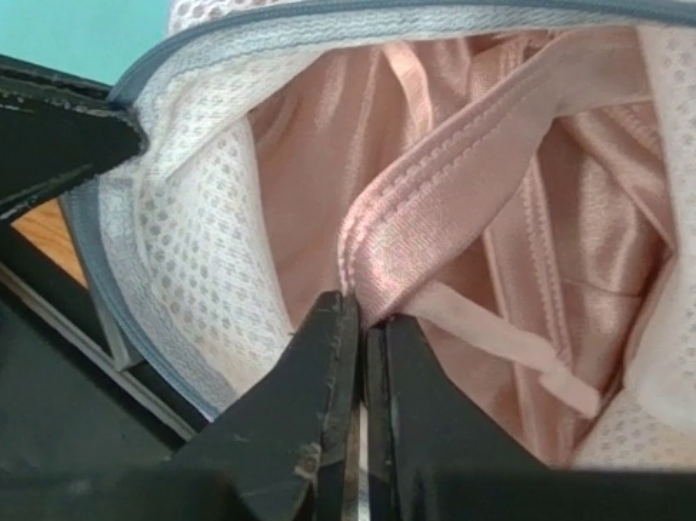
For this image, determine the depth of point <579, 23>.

6.3 in

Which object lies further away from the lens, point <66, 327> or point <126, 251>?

point <66, 327>

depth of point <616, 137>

7.8 in

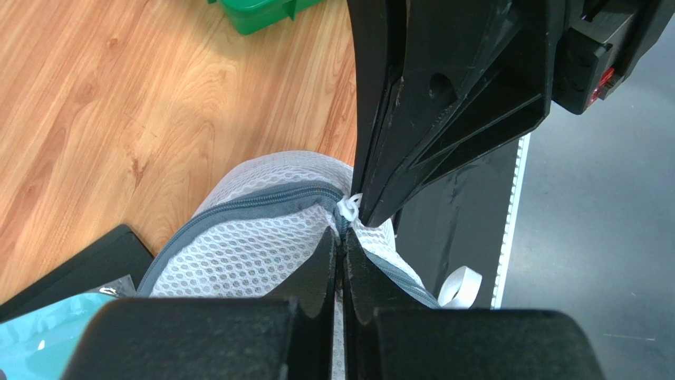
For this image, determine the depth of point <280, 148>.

12.2 in

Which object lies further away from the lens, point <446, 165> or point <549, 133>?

point <549, 133>

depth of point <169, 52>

11.6 in

